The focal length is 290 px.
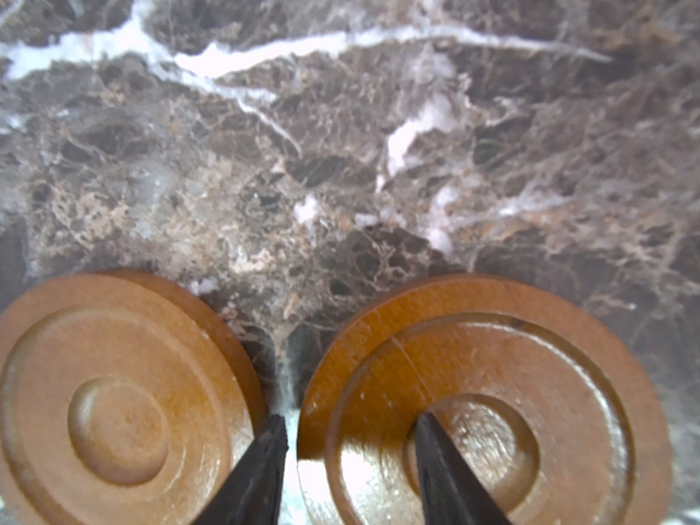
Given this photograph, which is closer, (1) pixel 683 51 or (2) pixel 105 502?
(1) pixel 683 51

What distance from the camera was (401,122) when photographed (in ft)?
0.301

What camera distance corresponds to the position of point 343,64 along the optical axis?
0.092 m

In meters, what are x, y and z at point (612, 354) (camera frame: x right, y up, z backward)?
(0.071, -0.023, -0.080)

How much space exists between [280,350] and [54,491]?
104 millimetres

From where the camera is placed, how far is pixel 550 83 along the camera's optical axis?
0.283 ft

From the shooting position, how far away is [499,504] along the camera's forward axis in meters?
0.092

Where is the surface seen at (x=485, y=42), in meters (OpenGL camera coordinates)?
(0.040, 0.061, -0.087)

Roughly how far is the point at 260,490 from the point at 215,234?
0.073m

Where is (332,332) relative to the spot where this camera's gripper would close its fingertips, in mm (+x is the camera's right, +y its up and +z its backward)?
(-5, 28, -7)

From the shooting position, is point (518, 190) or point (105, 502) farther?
point (105, 502)

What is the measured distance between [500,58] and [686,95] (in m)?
0.051

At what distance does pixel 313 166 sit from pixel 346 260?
0.031 m

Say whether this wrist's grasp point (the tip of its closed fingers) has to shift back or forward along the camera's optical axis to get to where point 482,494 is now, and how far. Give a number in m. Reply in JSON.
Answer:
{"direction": "back", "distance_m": 0.032}

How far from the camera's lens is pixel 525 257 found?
0.092 m

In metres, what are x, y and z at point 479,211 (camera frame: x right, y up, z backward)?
(0.040, 0.015, -0.092)

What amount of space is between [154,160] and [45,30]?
56 millimetres

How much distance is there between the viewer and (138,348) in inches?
3.95

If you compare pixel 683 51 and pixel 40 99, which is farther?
pixel 40 99

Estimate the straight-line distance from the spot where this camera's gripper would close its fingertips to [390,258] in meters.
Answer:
0.054

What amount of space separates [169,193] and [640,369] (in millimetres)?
152

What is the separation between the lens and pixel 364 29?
0.090 meters

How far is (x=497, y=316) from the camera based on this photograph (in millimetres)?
84

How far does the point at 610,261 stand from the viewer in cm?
9.0

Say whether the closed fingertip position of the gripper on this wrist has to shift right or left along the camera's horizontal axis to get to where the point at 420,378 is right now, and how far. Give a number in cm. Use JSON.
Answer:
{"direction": "right", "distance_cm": 2.3}
